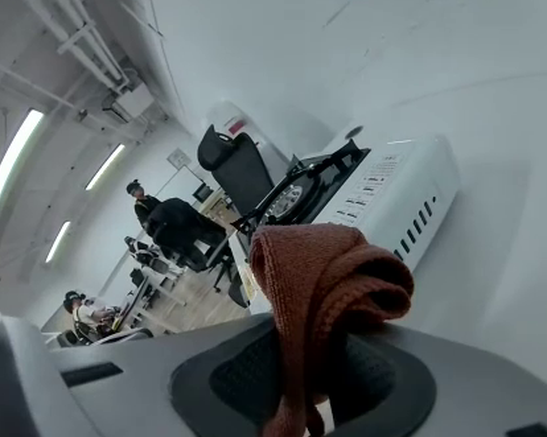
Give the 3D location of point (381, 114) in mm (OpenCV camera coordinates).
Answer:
(313, -316, 497)

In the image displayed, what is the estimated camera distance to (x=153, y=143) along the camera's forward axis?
433.8 centimetres

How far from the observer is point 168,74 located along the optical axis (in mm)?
1998

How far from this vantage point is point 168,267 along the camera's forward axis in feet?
14.347

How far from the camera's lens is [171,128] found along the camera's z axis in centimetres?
442.3

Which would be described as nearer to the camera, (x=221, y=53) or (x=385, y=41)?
(x=385, y=41)

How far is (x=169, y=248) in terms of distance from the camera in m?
1.981

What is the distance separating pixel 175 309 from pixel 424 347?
406.3 cm

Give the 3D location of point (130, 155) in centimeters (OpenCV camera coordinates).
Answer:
(-340.4, -144.4, 419.7)

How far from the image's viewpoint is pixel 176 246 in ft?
6.589

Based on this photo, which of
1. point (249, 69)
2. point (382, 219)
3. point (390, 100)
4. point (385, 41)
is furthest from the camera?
point (249, 69)

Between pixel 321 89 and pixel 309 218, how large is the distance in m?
0.661

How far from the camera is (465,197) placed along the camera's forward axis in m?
0.164

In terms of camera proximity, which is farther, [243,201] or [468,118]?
[243,201]

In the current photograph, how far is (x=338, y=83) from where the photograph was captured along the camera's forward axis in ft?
1.881

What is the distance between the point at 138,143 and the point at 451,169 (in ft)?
18.289

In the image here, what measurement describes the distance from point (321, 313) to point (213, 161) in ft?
3.775

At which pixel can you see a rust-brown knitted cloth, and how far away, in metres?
[325, 287], 0.081 metres
